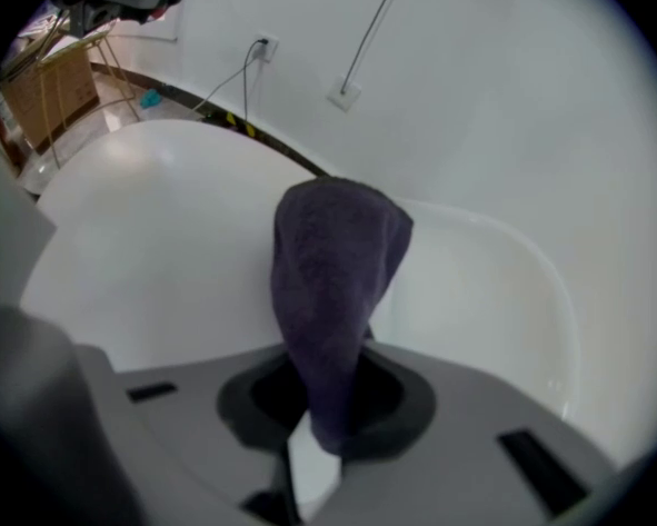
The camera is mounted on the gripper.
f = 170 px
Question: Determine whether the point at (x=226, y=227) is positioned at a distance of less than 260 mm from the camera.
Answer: yep

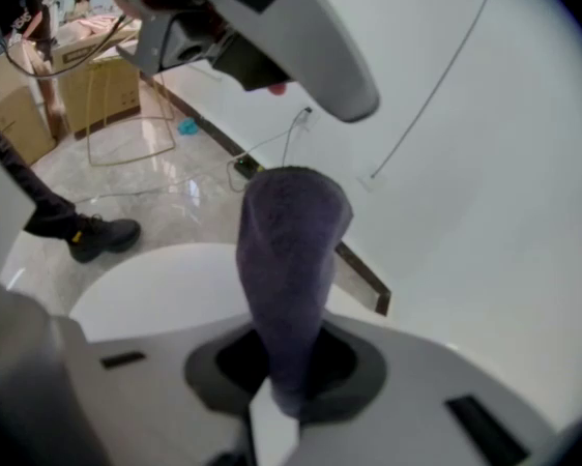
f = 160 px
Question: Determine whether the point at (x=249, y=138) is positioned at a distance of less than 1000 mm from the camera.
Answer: yep

